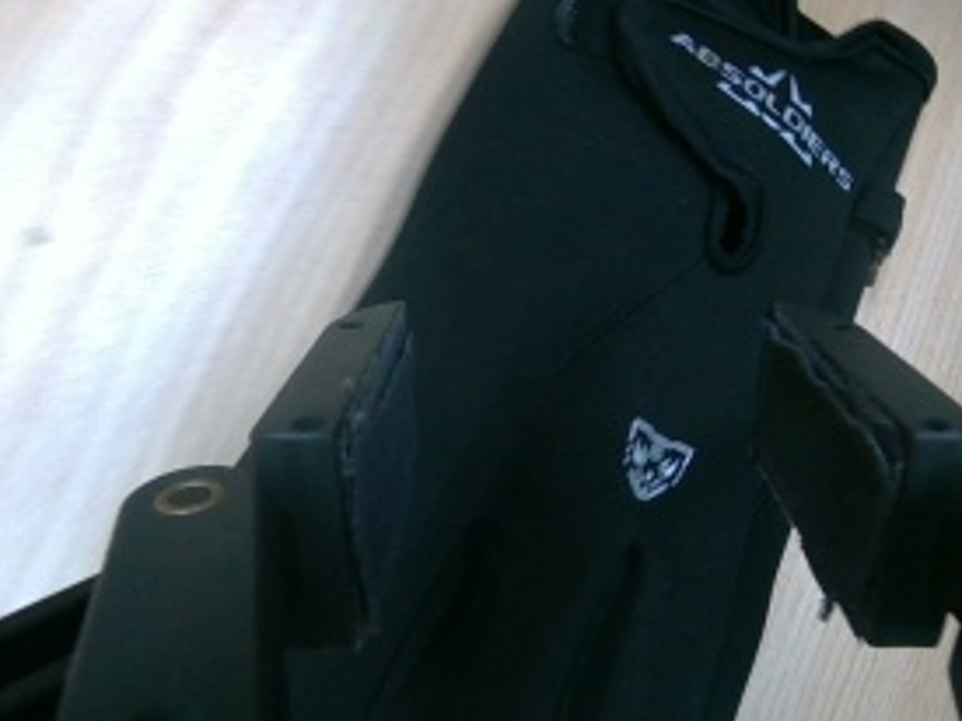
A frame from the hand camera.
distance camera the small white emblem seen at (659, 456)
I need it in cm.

Roughly 15 centimetres

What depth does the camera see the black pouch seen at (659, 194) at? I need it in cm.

Roughly 15 centimetres

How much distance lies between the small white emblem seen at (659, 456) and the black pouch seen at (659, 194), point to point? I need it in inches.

Roughly 2 inches

